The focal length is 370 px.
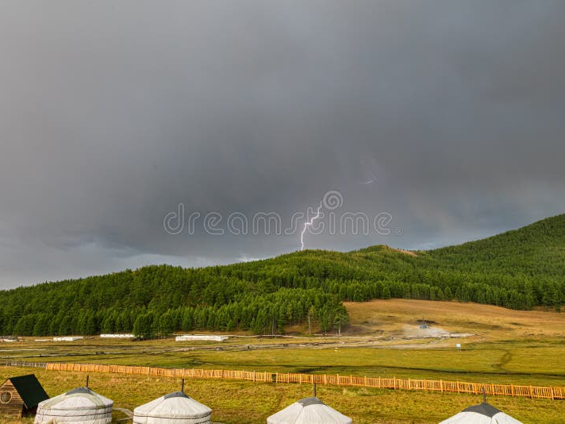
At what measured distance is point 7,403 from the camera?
32702 millimetres

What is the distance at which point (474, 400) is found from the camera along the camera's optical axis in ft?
139

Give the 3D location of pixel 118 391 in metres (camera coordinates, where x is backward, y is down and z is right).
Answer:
(-48.46, 23.60, -21.51)

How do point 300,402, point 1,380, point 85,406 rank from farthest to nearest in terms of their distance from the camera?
point 1,380 → point 85,406 → point 300,402

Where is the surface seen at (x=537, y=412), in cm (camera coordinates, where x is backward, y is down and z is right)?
(-3774, 2062, 2615)

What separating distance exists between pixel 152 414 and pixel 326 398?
22.3 meters

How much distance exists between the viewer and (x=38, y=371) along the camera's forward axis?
64.2 metres

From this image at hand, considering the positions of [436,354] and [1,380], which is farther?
[436,354]

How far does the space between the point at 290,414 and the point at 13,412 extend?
25571 millimetres

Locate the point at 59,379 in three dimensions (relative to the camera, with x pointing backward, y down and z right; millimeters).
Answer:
(-56703, 25893, -34292)

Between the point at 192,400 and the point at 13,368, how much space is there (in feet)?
185

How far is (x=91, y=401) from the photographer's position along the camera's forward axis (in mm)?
30936

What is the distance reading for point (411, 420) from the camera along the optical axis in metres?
35.0

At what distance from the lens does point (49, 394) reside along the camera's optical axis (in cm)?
4745

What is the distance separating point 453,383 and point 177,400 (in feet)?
116

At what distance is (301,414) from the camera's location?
950 inches

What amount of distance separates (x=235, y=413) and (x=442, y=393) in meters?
25.7

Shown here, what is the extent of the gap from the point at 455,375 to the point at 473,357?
72.6ft

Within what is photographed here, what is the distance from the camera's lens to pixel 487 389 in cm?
4555

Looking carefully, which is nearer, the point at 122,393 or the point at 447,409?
the point at 447,409

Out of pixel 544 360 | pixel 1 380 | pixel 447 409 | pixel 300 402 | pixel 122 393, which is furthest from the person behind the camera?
pixel 544 360

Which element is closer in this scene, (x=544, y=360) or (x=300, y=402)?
(x=300, y=402)

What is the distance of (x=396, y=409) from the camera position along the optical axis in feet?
129
